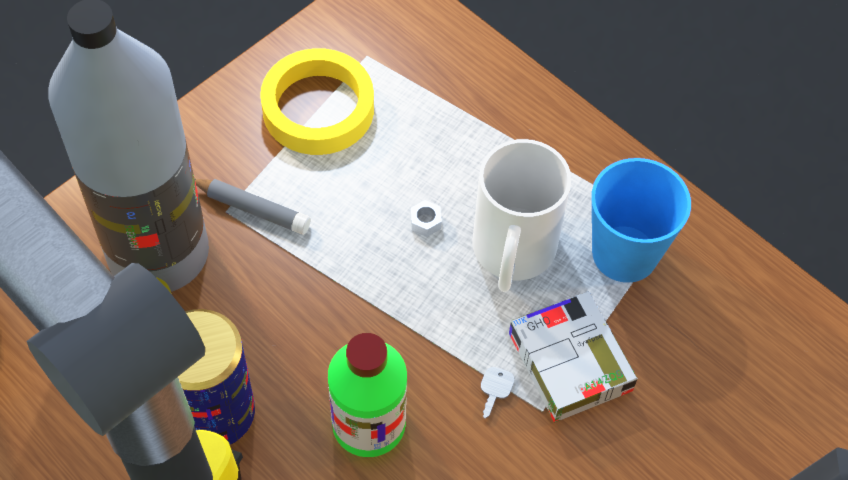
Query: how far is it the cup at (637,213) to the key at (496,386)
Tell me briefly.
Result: Best guess: 0.200 m.
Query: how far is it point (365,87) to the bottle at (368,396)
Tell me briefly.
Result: Best guess: 0.348 m.
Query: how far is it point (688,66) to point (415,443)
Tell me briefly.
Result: Best guess: 1.291 m.
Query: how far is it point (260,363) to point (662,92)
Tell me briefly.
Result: Best guess: 1.236 m.
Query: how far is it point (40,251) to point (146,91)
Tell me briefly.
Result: Best guess: 0.322 m.
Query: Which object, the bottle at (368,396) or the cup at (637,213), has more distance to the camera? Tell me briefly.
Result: It's the cup.
